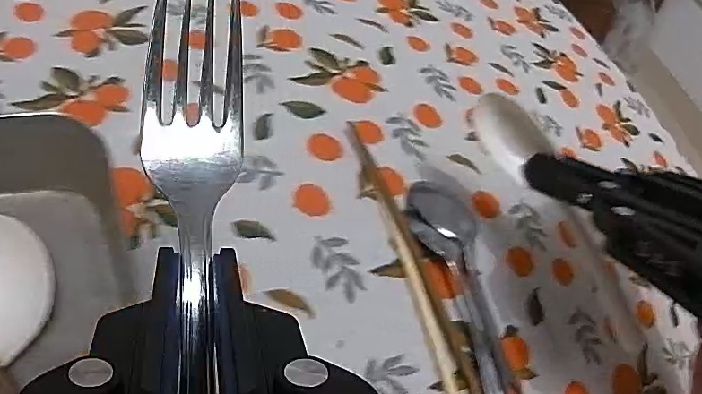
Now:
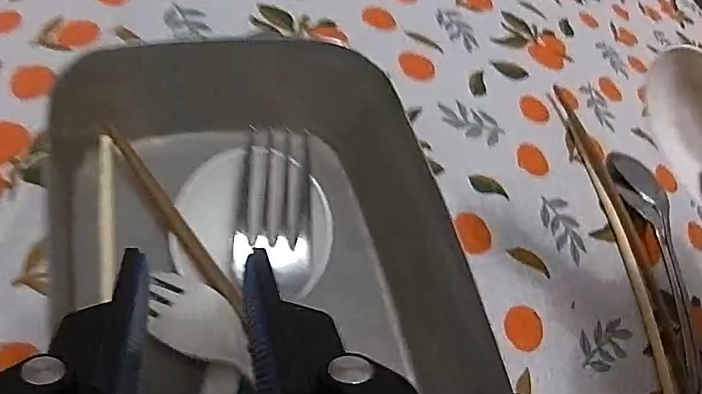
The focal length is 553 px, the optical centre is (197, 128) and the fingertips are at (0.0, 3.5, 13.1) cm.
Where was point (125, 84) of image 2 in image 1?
out of view
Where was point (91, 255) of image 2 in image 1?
out of view
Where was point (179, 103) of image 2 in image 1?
out of view
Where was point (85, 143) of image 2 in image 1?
out of view
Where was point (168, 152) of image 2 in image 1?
out of view
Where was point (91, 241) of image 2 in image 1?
out of view
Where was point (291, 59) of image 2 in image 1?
[27, 133]
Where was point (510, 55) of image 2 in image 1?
[308, 93]
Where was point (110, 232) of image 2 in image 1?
out of view
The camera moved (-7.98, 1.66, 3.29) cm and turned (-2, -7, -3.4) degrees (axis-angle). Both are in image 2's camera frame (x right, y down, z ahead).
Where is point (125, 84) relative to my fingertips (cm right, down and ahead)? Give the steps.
In image 1: out of view, so can't triangulate
Depth ≈ 20.1 cm
Right of the camera = (x - centre x) · depth / focal length = (125 - 197) · 20.1 / 553 = -2.6 cm
Down from the camera = (y - centre y) · depth / focal length = (84 - 128) · 20.1 / 553 = -1.6 cm
From the fingertips = (right, down, depth) - fingertips = (-2.6, -1.6, 20.1) - (0.0, 3.5, 13.1) = (-2.6, -5.1, 7.0) cm
If I closed now, would that point be between the fingertips? no
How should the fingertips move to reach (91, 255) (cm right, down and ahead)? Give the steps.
In image 1: out of view, so can't triangulate
Depth ≈ 19.3 cm
Right of the camera ≈ -3.8 cm
Down from the camera ≈ 4.6 cm
From the fingertips = (right, down, depth) - fingertips = (-3.8, 4.6, 19.3) - (0.0, 3.5, 13.1) = (-3.8, 1.1, 6.2) cm
If I closed now, would that point be between the fingertips? no
